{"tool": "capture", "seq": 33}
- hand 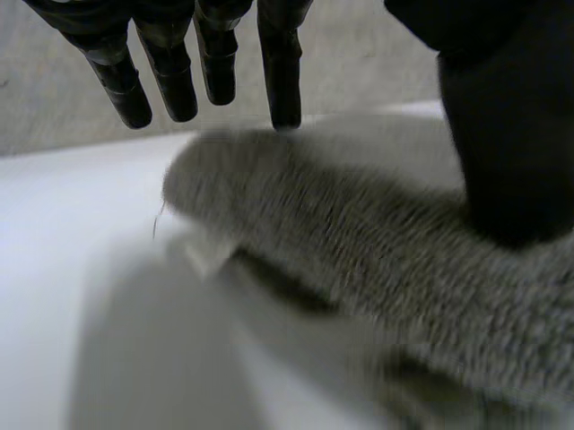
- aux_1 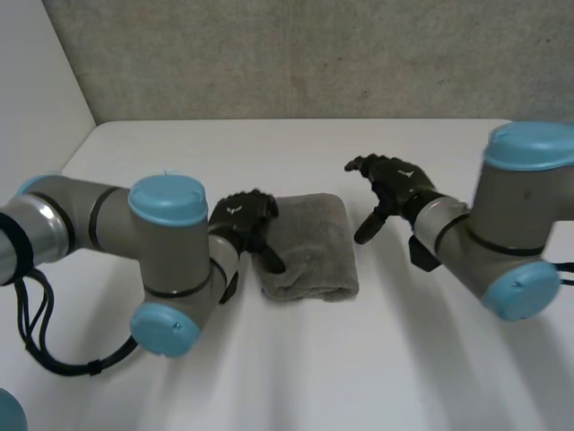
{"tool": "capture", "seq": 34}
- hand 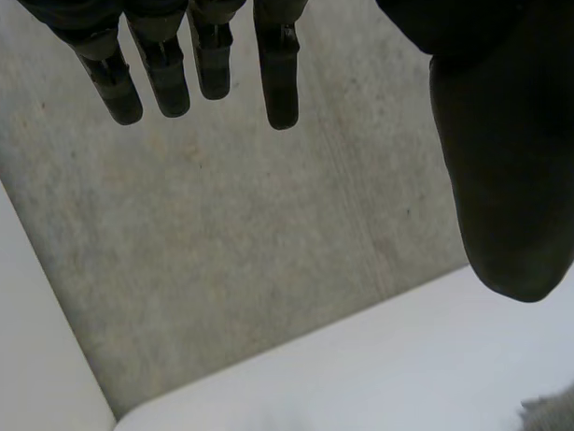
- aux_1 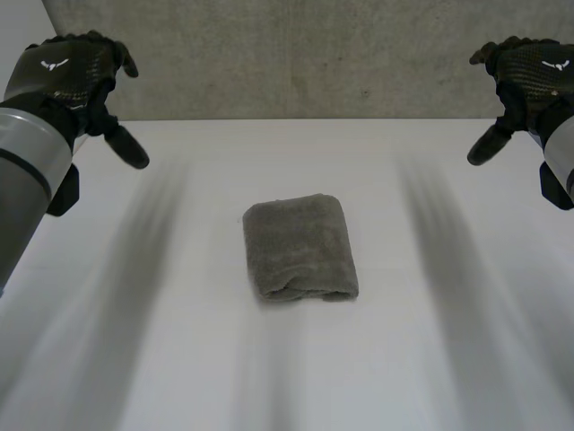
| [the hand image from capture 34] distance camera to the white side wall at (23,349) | 20.4 inches |
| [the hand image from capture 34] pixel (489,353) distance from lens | 18.9 inches |
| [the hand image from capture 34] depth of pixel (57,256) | 25.2 inches |
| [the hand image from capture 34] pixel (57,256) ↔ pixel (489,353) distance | 27.5 inches |
